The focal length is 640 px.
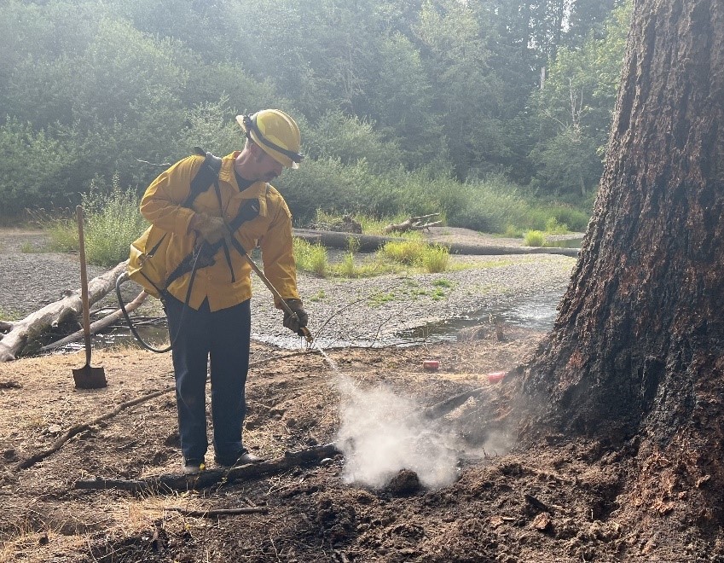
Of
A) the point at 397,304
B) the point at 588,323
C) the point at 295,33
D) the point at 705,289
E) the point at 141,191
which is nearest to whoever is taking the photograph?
the point at 705,289

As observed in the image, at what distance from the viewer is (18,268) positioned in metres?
11.3

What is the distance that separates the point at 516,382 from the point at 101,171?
61.3 ft

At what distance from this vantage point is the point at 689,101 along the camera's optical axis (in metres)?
2.55

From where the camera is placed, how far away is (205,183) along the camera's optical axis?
3271mm

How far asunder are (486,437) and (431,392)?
1.05 meters

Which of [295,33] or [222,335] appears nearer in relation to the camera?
[222,335]

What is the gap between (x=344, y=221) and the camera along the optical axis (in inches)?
651

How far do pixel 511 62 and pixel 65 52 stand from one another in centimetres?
3369

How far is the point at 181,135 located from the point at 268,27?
15.4 metres

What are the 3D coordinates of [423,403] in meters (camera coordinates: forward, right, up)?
(4.02, 0.38, -0.76)

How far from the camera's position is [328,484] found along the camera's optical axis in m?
3.08

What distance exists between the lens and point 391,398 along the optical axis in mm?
4301

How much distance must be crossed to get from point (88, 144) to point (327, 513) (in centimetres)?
1886

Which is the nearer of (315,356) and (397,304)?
(315,356)

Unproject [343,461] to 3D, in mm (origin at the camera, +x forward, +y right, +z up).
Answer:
(3373, -98, -939)

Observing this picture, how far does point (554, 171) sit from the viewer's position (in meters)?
38.5

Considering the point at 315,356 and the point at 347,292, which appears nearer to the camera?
the point at 315,356

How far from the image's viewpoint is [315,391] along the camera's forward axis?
4.61m

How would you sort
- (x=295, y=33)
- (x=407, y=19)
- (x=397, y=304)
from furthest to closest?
(x=407, y=19) > (x=295, y=33) > (x=397, y=304)

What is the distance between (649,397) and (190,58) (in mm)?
26096

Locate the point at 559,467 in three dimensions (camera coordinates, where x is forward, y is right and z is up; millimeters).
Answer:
(2682, 823, -775)

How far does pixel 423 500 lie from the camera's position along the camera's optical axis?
110 inches
